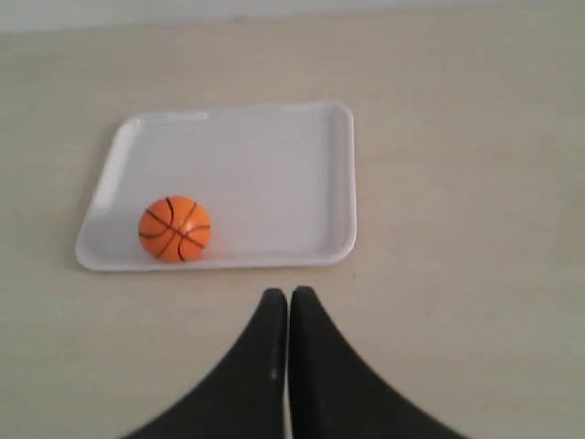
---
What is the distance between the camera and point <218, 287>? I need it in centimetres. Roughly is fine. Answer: In this image, the depth of point <218, 287> is roughly 40 cm.
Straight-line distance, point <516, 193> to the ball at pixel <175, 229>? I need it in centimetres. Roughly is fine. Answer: The straight-line distance between point <516, 193> and the ball at pixel <175, 229> is 29 cm.
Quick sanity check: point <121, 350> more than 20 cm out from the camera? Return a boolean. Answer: True
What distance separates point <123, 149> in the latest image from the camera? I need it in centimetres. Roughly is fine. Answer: Measured from the camera, point <123, 149> in the latest image is 51 cm away.
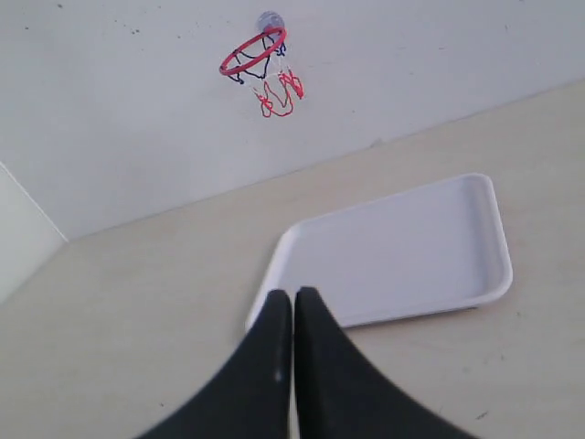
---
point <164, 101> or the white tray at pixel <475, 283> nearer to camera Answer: In the depth comparison of point <164, 101> and the white tray at pixel <475, 283>, the closer one is the white tray at pixel <475, 283>.
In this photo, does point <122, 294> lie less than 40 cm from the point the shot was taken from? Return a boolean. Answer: False
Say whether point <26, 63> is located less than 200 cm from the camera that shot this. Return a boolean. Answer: True
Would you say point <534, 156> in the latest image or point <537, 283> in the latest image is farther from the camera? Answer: For point <534, 156> in the latest image versus point <537, 283> in the latest image, the deeper object is point <534, 156> in the latest image.
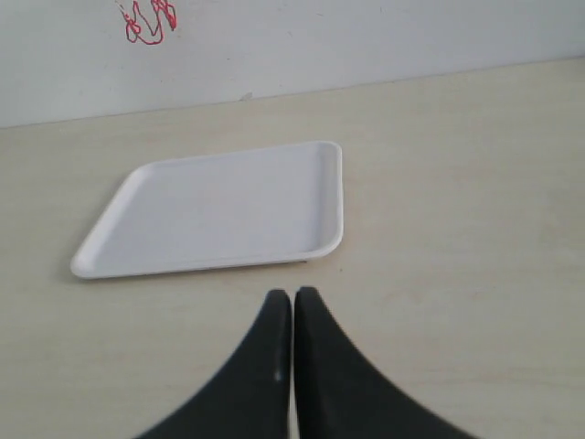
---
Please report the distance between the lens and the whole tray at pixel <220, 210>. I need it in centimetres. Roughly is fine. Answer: The whole tray at pixel <220, 210> has a depth from the camera of 47 cm.
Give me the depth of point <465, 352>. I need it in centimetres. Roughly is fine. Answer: The distance between the lens and point <465, 352> is 29 cm.
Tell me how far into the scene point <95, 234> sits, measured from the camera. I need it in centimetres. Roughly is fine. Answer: Point <95, 234> appears at a camera distance of 47 cm.
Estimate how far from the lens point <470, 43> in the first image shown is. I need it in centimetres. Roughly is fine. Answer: The depth at point <470, 43> in the first image shown is 52 cm.
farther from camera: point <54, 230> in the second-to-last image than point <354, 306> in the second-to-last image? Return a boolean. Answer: True
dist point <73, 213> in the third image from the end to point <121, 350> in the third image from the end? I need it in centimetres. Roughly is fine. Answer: The Euclidean distance from point <73, 213> in the third image from the end to point <121, 350> in the third image from the end measures 17 cm.
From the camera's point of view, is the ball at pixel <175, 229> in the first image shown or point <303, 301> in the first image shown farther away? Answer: Measured from the camera, the farther of point <303, 301> in the first image shown and the ball at pixel <175, 229> in the first image shown is the ball at pixel <175, 229> in the first image shown.
